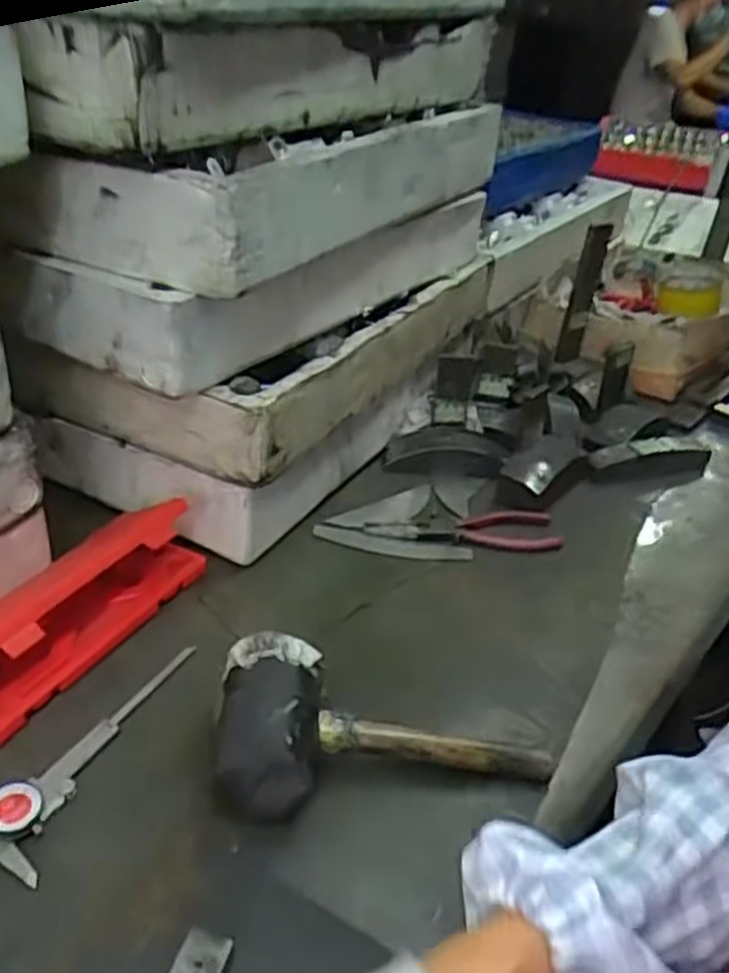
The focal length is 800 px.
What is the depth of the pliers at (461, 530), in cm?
80.9
